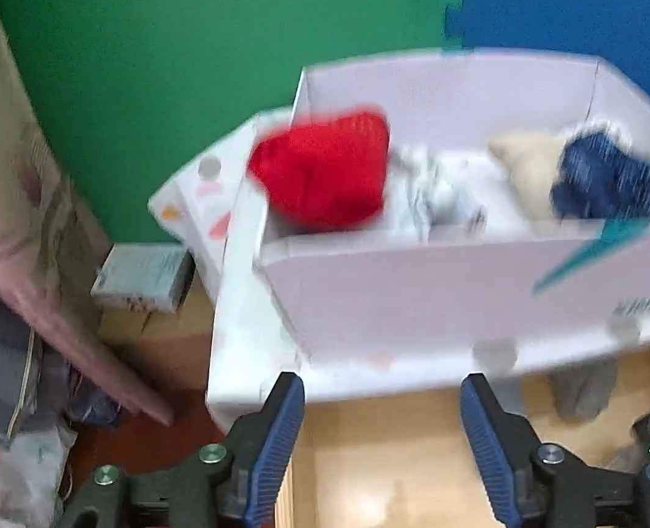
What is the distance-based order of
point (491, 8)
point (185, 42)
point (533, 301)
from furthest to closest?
point (185, 42) > point (491, 8) > point (533, 301)

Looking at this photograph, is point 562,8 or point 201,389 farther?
point 201,389

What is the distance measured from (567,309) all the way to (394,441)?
217 millimetres

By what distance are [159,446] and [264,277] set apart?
0.731 meters

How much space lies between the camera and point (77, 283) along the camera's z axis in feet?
1.798

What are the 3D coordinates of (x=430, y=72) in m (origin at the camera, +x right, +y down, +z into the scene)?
(0.088, -0.172, 0.295)

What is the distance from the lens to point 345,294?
19.0cm

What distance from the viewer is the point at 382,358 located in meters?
0.247

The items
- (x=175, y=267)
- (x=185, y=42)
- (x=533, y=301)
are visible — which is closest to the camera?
(x=533, y=301)

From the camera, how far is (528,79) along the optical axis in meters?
0.284

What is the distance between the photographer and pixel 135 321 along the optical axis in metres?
0.621

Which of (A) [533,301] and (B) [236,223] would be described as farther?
(B) [236,223]

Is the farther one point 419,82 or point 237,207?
point 237,207

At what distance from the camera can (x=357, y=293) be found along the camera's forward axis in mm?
188

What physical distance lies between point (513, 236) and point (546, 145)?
17.3 cm

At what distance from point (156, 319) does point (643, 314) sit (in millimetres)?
679

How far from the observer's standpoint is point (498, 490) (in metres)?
0.068

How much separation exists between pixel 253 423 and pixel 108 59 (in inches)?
22.46

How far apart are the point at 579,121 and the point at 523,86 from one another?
8.0 cm

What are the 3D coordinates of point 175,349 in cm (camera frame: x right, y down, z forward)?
(-26.8, 14.7, 62.2)

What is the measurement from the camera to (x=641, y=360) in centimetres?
30.7

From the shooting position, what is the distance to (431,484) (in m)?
0.299

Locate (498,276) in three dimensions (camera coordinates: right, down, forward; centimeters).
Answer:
(8.6, 0.6, 17.4)
